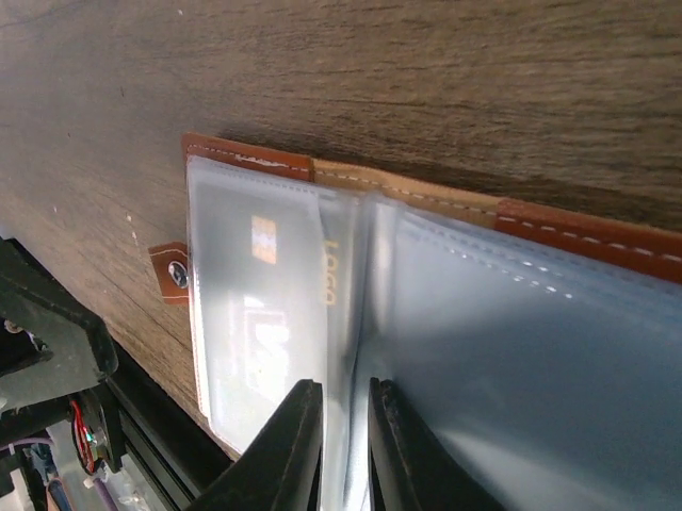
pixel <406, 442> range from camera:
6.5 centimeters
pixel <167, 285> camera range:
13.9 centimeters
3D dist pixel <406, 442> to pixel <506, 242>:
3.5 centimeters
